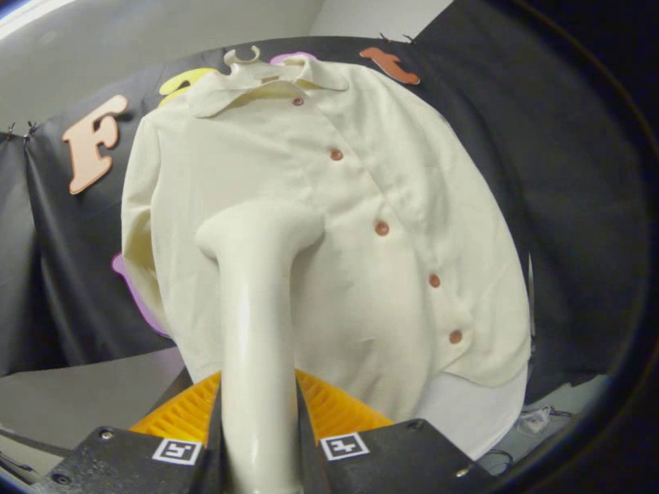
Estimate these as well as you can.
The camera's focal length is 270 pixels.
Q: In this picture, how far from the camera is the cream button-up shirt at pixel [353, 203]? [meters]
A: 0.259 meters.
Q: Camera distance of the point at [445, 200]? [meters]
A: 0.290 meters.
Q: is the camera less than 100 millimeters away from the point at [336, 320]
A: No.
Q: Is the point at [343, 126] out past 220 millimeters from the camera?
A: Yes.
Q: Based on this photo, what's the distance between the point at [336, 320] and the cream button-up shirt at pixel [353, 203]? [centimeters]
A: 12.7 centimeters.
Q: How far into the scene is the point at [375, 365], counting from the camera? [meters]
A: 0.225 meters.
